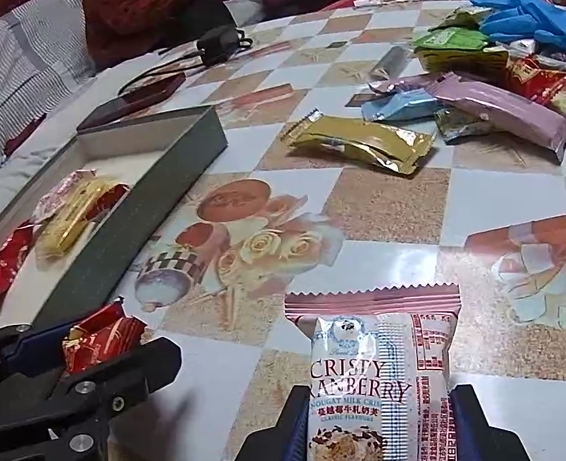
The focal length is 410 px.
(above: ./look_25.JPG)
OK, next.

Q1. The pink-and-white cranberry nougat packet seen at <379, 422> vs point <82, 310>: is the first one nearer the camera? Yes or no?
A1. Yes

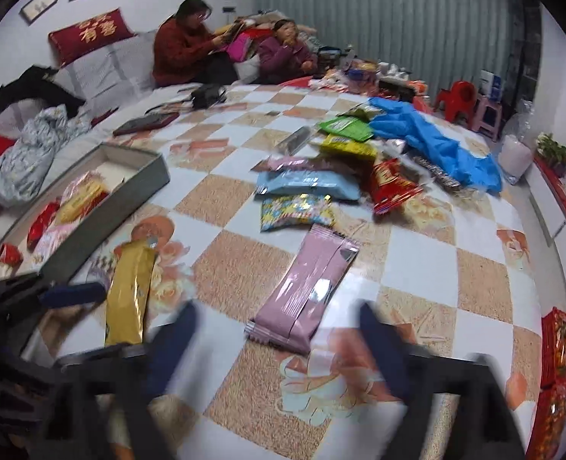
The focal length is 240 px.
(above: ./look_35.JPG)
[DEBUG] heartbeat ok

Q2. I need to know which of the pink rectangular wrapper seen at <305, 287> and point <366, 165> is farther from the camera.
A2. Point <366, 165> is farther.

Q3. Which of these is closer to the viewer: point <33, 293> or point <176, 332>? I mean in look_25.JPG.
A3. Point <176, 332>, I think.

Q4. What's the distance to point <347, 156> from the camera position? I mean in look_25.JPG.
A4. Depth: 25.1 cm.

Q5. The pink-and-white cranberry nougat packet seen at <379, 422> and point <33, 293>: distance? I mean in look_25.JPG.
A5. It's about 27.1 cm.

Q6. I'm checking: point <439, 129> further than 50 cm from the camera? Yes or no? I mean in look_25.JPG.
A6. No

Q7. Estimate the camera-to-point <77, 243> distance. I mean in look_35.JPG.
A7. About 15.7 cm from the camera.

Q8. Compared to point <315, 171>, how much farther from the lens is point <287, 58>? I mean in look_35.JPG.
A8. It's 114.8 cm farther away.

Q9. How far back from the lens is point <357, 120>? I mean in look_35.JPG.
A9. 32.2 cm, roughly.

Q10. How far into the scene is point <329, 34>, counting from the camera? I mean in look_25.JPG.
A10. Around 48.8 cm.

